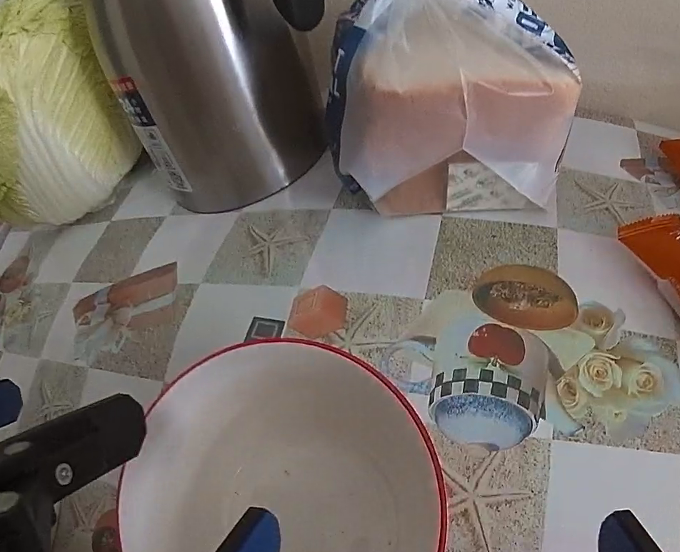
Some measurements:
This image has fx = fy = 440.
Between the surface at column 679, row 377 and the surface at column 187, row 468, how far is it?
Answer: 22.9 cm
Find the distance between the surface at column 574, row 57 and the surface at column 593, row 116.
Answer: 5.2 cm
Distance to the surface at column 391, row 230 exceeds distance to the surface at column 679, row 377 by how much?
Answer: 8.7 cm
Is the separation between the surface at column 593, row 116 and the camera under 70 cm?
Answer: Yes
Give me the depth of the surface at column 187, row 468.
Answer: 15.3 cm
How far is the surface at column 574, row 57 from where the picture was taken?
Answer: 27.5 cm
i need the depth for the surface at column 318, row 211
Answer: 27.4 cm
